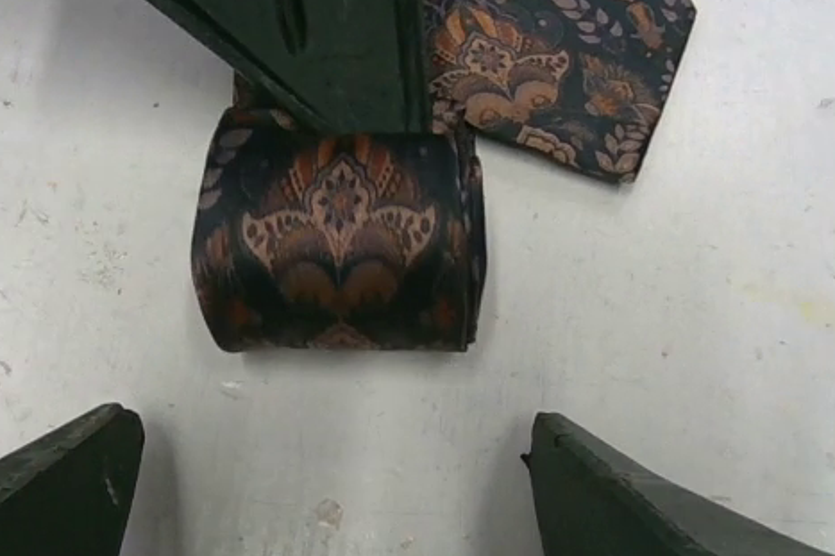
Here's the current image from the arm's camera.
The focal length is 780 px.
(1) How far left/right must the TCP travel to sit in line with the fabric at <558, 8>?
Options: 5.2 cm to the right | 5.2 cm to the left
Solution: 5.2 cm to the right
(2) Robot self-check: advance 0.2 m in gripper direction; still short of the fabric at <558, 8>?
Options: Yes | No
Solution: No
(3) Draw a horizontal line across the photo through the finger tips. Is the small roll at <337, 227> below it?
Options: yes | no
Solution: no
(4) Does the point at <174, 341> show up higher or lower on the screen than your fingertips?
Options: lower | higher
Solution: higher
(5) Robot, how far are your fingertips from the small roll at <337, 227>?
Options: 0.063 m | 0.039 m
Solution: 0.039 m
